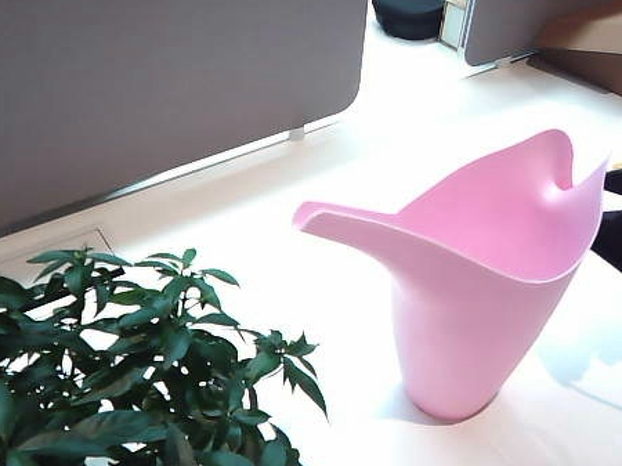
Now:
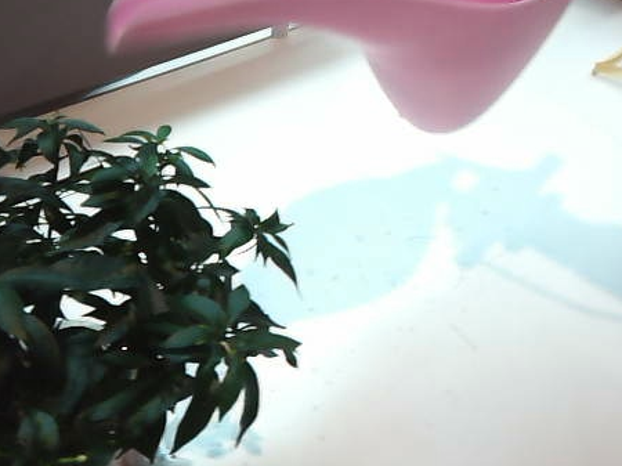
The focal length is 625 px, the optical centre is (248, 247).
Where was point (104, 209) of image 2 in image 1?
[131, 354]
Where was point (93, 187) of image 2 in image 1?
[120, 329]
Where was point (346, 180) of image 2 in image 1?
[370, 282]
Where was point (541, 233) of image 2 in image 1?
[576, 339]
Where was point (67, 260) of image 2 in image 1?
[91, 419]
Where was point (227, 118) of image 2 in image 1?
[248, 218]
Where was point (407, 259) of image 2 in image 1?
hidden
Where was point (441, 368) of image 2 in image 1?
out of view
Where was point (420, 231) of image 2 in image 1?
hidden
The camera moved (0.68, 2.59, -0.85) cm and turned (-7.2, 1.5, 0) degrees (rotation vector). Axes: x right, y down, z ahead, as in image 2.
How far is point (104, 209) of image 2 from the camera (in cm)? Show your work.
In image 1: (131, 354)
Lens distortion: small
Without the rotation = (131, 354) rotated by (7.2, -1.5, 0) degrees = (116, 275)
Shift in y = 275 − 209 = 66 px
Pixels from centre = 275 − 247 = 28 px
Depth = (focal length × move down − pixels from centre × move ahead) / shift = (625 × 2.59 − 28 × (-0.85)) / 66 = (1618.75 − (-23.8)) / 66 = 1642.55 / 66 = 24.9 cm
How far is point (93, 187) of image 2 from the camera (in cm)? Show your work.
In image 1: (120, 329)
Lens distortion: small
Without the rotation = (120, 329) rotated by (7.2, -1.5, 0) degrees = (104, 250)
Shift in y = 250 − 187 = 63 px
Pixels from centre = 250 − 247 = 3 px
Depth = (focal length × move down − pixels from centre × move ahead) / shift = (625 × 2.59 − 3 × (-0.85)) / 63 = (1618.75 − (-2.55)) / 63 = 1621.3 / 63 = 25.7 cm
